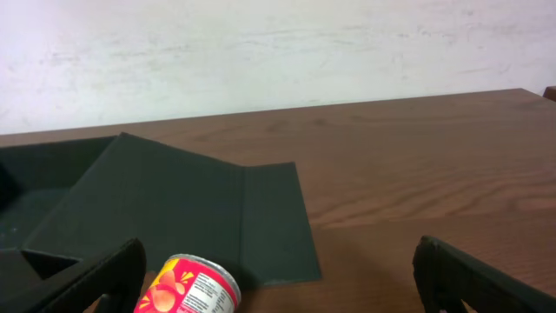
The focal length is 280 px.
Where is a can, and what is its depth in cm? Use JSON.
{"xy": [194, 287], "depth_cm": 19.2}
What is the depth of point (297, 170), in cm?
41.4
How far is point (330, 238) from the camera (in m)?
0.304
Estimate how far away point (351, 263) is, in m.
0.276
